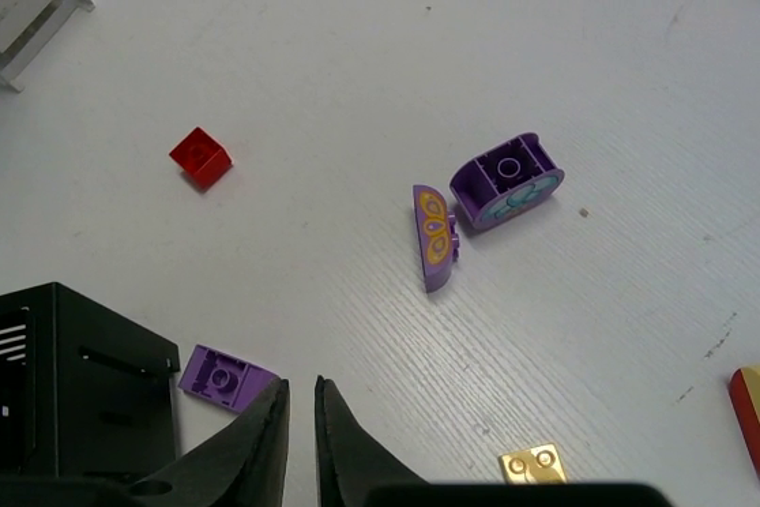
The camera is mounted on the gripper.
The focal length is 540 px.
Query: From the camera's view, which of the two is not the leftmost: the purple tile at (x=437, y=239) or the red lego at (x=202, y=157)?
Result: the purple tile
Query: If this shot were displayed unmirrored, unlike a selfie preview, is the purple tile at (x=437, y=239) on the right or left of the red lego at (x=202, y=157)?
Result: right
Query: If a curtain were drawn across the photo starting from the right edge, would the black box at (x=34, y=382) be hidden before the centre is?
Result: no
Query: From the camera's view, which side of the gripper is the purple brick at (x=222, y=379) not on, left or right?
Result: right
